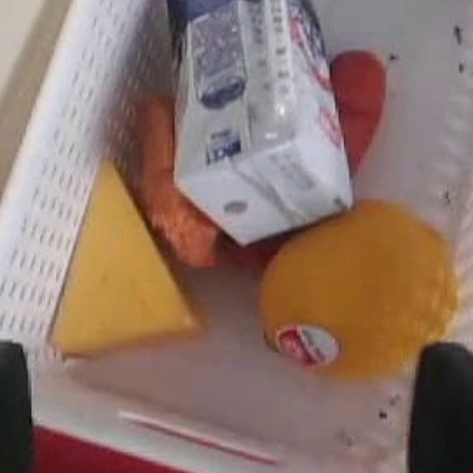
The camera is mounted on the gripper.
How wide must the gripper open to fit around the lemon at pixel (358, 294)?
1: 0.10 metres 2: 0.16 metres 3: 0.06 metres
3
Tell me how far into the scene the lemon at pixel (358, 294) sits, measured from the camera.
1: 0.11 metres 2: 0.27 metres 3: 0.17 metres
2
